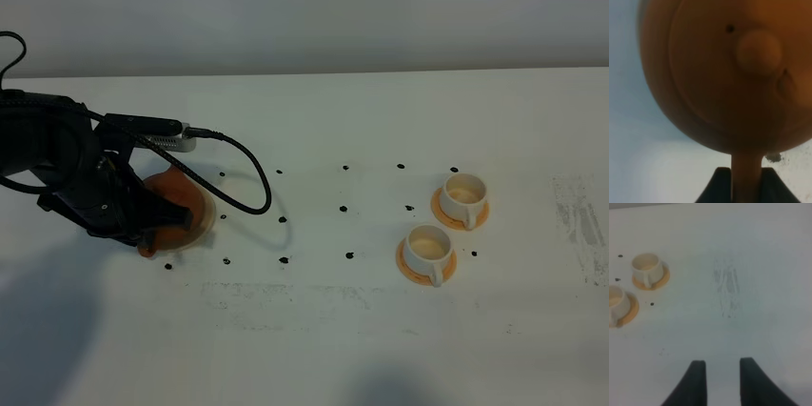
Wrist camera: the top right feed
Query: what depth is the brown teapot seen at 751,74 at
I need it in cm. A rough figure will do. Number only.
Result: 10
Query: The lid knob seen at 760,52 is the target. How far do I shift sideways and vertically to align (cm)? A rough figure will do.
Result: 0 to the right, 6 up
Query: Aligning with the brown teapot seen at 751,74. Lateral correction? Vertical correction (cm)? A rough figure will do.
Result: 0 to the right, 5 up
